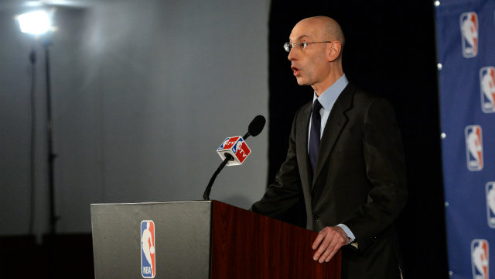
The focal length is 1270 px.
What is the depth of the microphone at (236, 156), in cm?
384.9
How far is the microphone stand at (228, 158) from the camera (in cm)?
383.1
